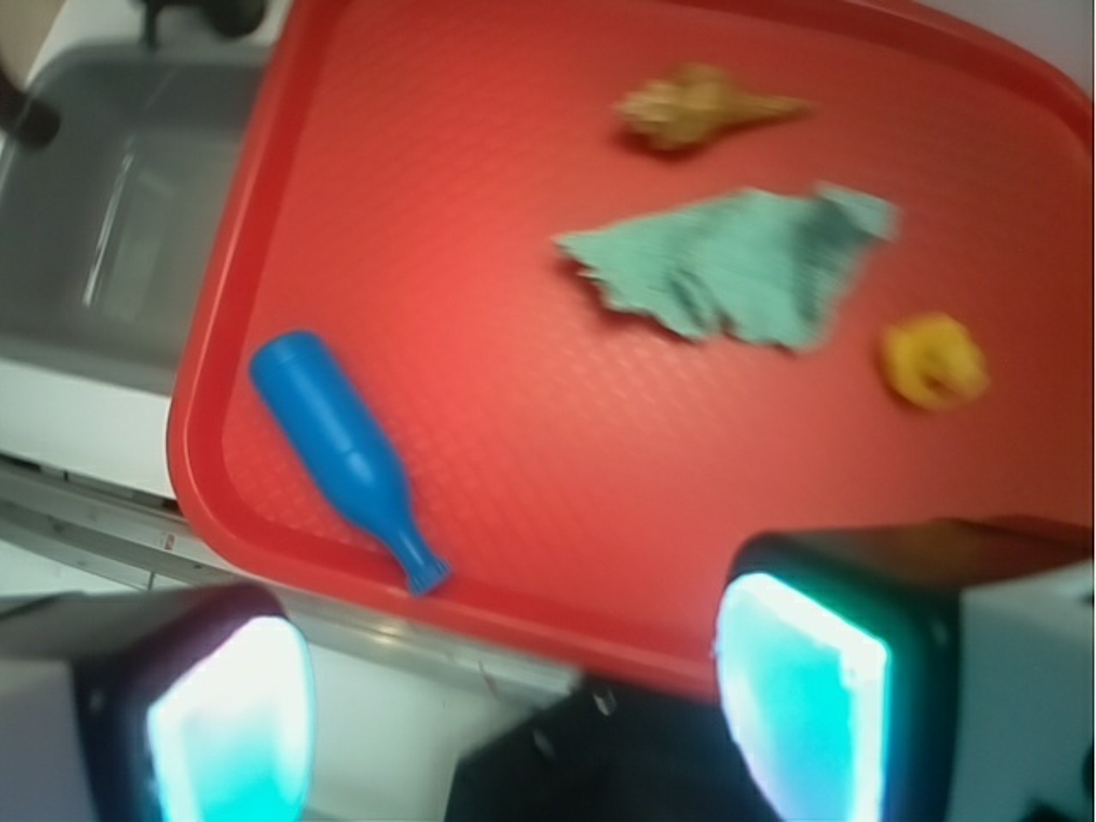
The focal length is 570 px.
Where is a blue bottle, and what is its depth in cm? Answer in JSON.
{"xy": [348, 454], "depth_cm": 20.8}
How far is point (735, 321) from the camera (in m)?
0.221
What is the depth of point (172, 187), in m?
0.269
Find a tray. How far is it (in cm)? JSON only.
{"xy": [595, 458], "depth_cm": 22.5}
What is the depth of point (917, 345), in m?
0.208
